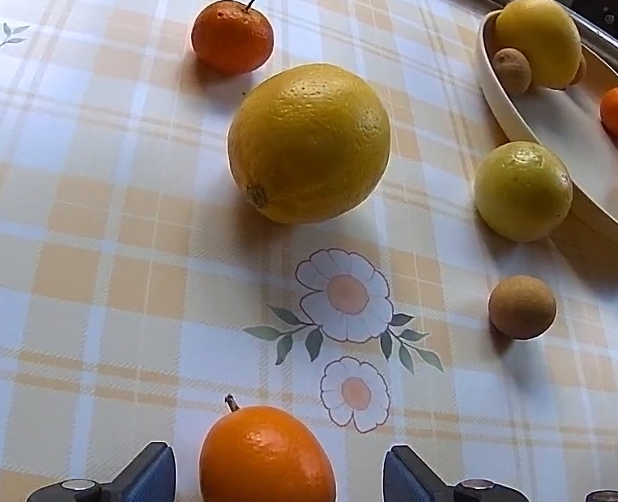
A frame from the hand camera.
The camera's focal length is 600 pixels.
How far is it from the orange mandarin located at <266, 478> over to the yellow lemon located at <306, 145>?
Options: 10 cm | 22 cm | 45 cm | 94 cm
10 cm
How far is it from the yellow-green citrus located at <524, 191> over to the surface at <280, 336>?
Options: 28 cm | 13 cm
13 cm
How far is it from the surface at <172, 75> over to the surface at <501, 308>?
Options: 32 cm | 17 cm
17 cm
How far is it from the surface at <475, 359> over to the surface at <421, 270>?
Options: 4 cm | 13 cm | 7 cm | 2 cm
4 cm
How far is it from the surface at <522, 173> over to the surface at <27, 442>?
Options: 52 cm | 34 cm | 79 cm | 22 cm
22 cm
